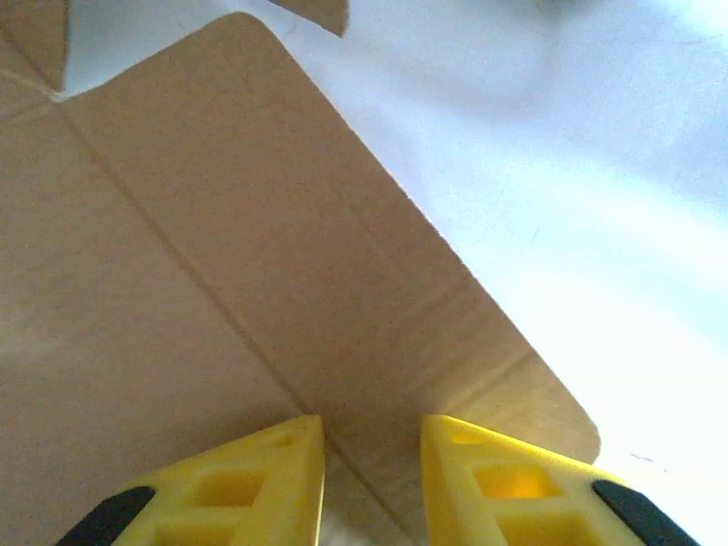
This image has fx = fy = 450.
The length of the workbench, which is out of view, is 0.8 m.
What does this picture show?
Two yellow gripper fingers with dark parts on their outer sides are above a creased piece of brown cardboard with rounded corners, which lies on a white surface.
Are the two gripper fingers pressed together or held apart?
They are held apart, with a gap between their tips.
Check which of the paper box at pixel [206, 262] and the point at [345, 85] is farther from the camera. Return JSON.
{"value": "point at [345, 85]"}
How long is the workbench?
The workbench is 0.8 m long.
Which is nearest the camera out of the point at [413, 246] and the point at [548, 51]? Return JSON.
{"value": "point at [413, 246]"}
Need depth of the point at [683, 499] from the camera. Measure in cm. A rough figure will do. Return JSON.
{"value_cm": 12}
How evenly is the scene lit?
It is lit unevenly, with the white surface on the right looking very bright and washed out.
